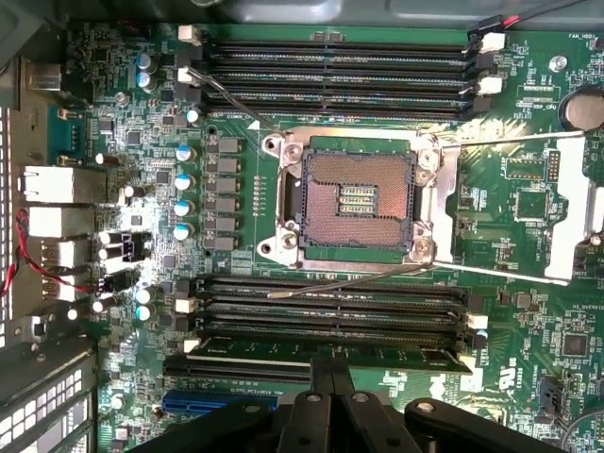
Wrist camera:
**Question:** Tell me the distance from the camera to the CPU socket at pixel column 353, row 202.
A: 19.8 cm
B: 35.6 cm
**Answer:** A

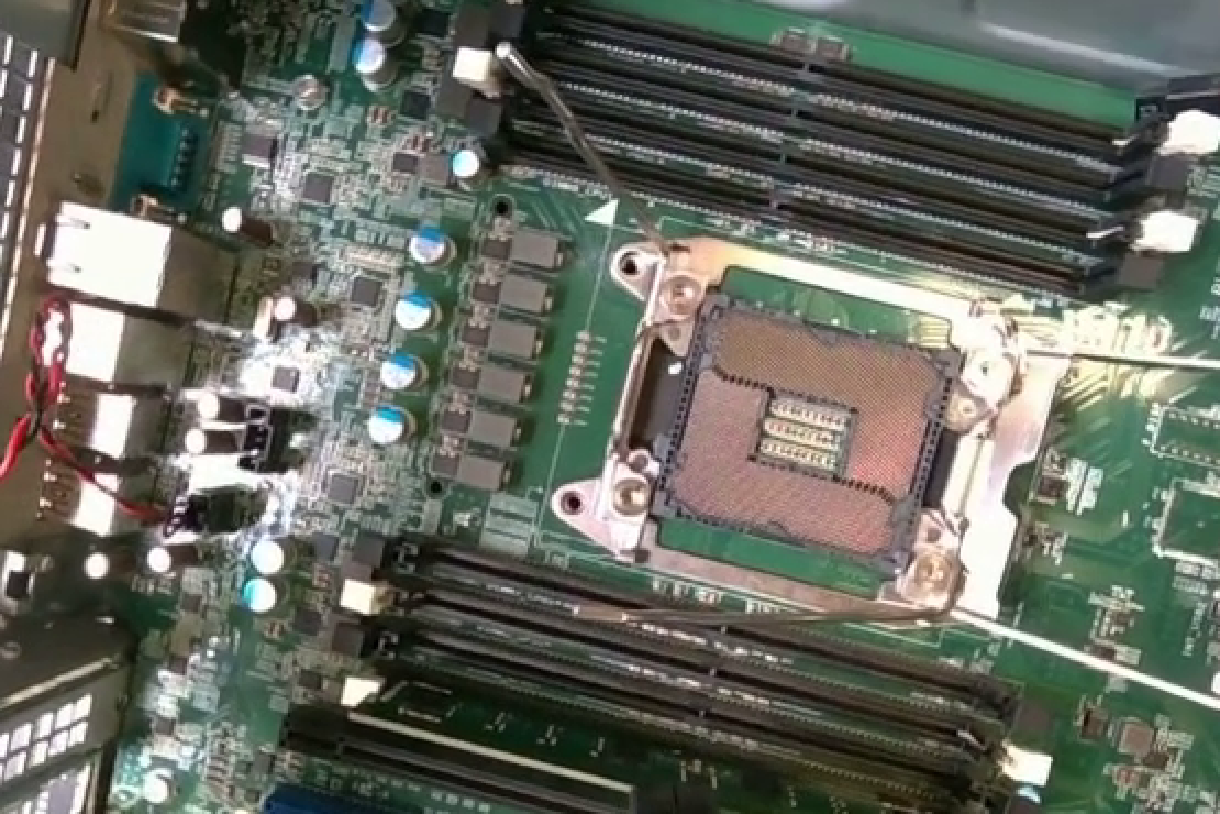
**Question:** Tell me the distance from the camera to the CPU socket at pixel column 783, row 430.
A: 19.8 cm
B: 10.9 cm
C: 6.0 cm
**Answer:** A

